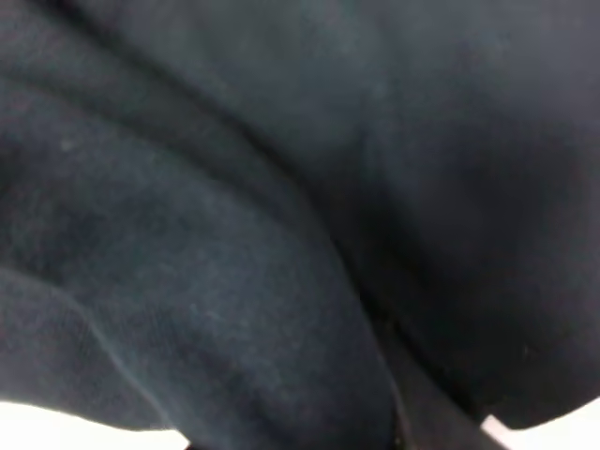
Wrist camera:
### Depth to the point at (18, 421), please. Use m. Digits only.
0.175

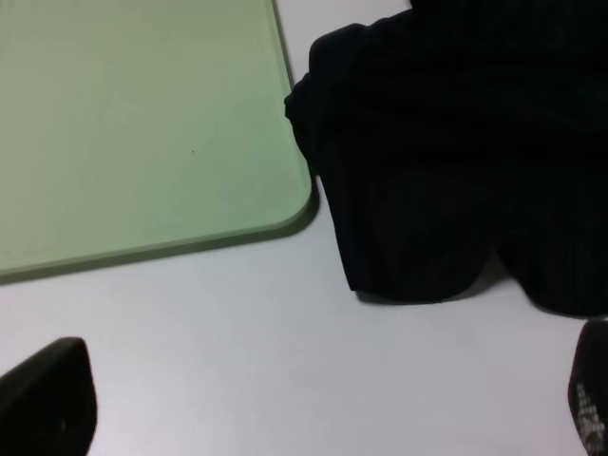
### Depth to the point at (141, 345), please. Use m. Digits only.
0.380

